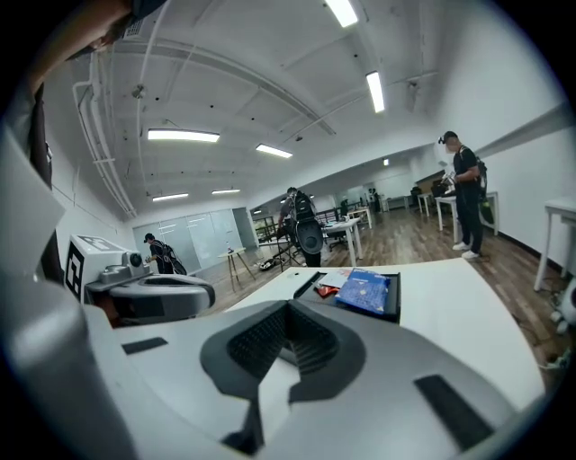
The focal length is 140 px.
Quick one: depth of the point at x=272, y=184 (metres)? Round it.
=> 5.5
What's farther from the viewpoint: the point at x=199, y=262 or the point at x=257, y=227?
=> point at x=257, y=227
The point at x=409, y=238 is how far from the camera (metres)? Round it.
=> 2.4
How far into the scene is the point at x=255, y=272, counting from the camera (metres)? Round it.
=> 3.2
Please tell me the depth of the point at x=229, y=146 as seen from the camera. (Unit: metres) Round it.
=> 3.4
